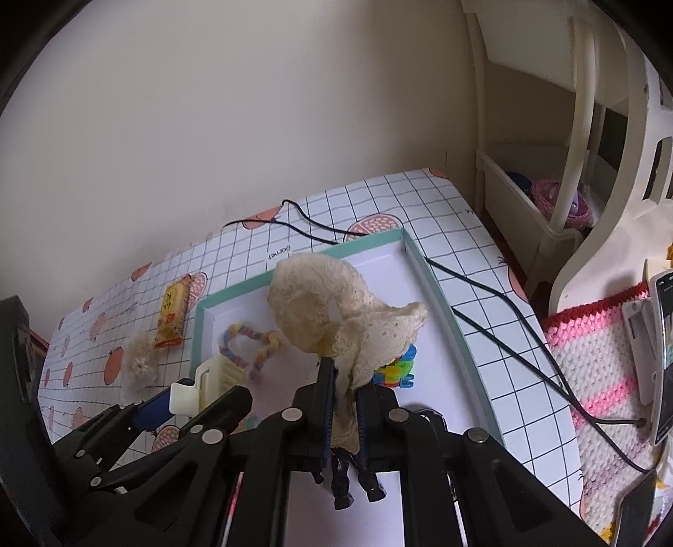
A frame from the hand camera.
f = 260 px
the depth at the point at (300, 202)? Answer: 35.5 centimeters.
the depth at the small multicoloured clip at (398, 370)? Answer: 16.3 centimeters.
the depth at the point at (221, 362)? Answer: 15.6 centimeters.
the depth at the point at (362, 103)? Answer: 28.9 centimeters.
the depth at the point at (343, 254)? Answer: 24.5 centimeters.
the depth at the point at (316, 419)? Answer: 7.6 centimeters.
